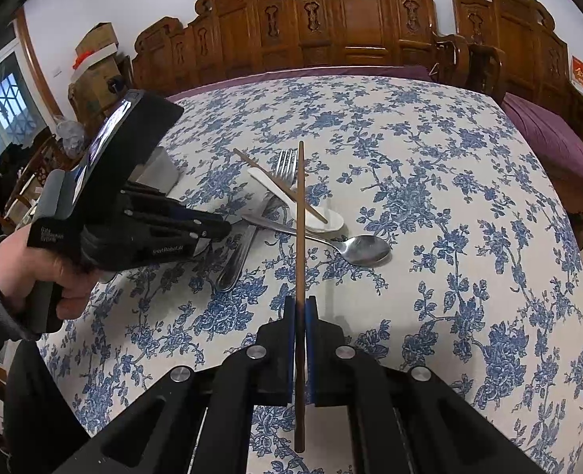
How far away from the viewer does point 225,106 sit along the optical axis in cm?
50.7

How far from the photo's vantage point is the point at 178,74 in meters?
1.28

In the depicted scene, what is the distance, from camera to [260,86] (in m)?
0.56

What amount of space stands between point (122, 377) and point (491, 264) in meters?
0.36

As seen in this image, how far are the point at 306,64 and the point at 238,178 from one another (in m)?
1.09

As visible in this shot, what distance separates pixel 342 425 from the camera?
0.395 feet

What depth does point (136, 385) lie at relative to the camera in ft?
0.52

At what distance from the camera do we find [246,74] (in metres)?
1.16

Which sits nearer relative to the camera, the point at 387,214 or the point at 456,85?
the point at 387,214

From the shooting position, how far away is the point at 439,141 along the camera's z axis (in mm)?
277

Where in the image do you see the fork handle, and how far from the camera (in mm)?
[238, 258], 222 mm

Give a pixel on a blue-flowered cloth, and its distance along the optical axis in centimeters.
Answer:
(439, 215), 20.4 centimeters

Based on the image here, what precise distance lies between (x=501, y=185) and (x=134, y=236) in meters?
0.36

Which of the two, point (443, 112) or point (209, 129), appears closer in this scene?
point (443, 112)

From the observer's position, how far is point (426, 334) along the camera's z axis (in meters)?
0.14

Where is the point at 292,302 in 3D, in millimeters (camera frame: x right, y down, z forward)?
(0, 31, 115)

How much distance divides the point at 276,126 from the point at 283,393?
1.255 feet

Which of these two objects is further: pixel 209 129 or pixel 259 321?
pixel 209 129

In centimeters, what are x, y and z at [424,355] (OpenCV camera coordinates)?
(9.2, 8.2, 13.6)
